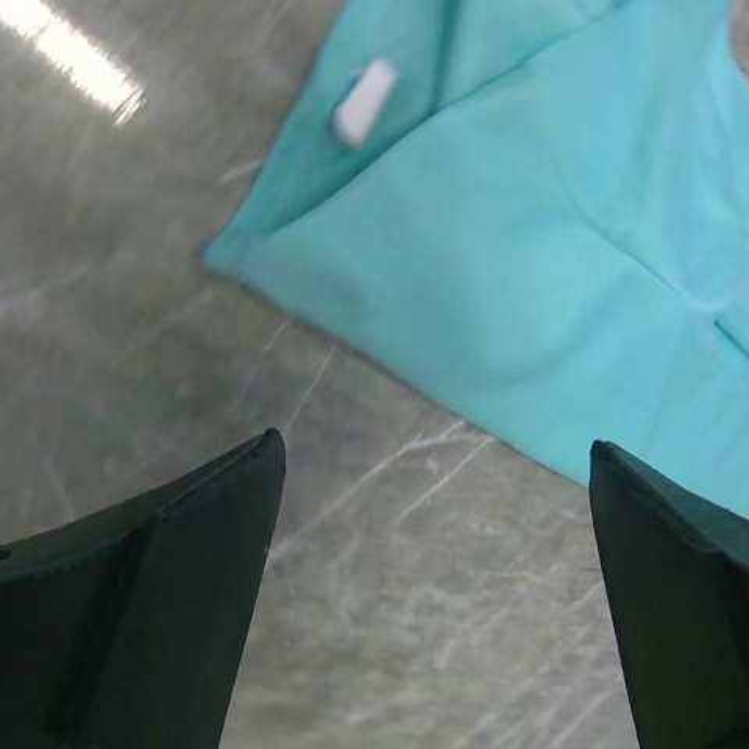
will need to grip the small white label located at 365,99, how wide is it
0.015 m.
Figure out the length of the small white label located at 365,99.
0.033 m.
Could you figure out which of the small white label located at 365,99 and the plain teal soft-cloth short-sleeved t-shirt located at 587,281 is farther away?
The plain teal soft-cloth short-sleeved t-shirt.
